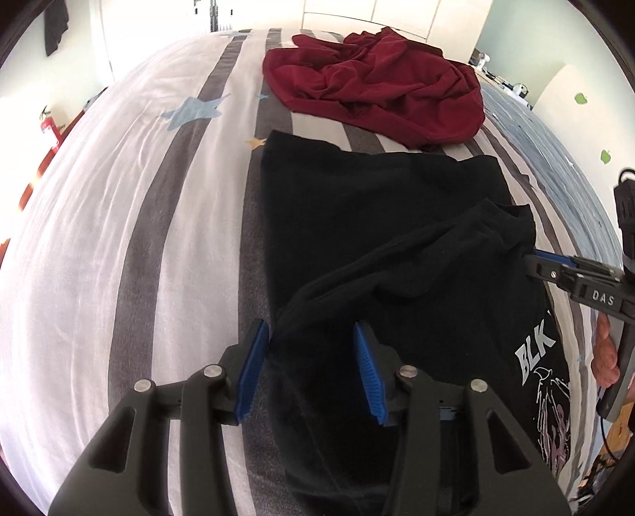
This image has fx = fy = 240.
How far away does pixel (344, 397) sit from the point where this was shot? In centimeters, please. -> 11.7 cm
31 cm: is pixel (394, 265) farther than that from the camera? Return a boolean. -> false
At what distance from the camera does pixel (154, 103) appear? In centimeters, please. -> 25.2 cm
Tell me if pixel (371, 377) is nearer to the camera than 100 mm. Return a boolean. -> true
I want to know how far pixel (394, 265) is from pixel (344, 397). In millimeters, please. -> 87 mm
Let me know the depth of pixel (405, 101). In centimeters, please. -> 26.5 cm
